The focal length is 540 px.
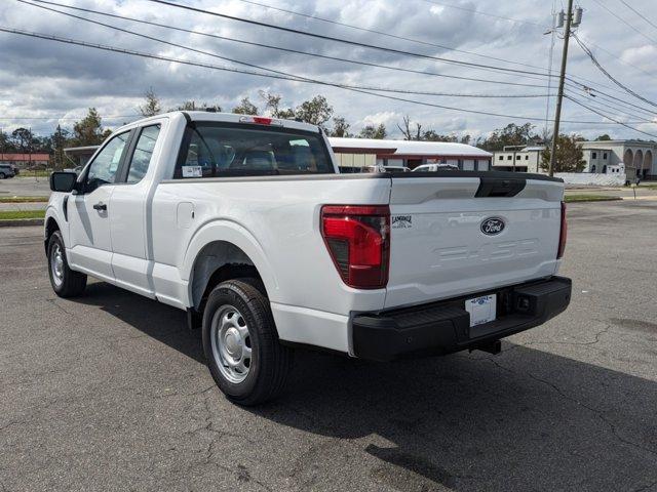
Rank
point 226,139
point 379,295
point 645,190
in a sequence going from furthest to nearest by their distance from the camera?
point 645,190
point 226,139
point 379,295

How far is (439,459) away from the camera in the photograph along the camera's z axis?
9.86 ft

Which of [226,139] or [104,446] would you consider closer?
[104,446]

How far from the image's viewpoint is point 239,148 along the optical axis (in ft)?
15.9

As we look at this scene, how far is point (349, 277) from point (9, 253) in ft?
30.0

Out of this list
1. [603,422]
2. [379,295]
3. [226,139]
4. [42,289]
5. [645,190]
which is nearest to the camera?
[379,295]

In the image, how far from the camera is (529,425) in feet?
11.3

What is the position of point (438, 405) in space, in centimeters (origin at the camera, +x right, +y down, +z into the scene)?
(75, 109, 372)

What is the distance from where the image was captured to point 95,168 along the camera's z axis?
18.5 ft

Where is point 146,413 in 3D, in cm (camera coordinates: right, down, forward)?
(-118, 108, 352)

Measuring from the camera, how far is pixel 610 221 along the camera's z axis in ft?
61.8

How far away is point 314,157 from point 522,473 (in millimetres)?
3400

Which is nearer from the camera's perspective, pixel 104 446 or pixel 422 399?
pixel 104 446

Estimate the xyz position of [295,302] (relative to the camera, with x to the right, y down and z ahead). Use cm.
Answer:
(-19, 32, 310)

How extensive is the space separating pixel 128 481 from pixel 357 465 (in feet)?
3.89

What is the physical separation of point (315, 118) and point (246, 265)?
177 ft

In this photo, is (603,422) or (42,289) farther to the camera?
(42,289)

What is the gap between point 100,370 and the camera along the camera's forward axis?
4242mm

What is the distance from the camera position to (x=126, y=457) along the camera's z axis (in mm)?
2988

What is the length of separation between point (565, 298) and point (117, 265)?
12.3ft

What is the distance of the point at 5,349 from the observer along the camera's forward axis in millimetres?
4715

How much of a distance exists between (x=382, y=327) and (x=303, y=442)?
3.10 ft

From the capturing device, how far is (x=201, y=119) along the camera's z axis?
4.65 metres
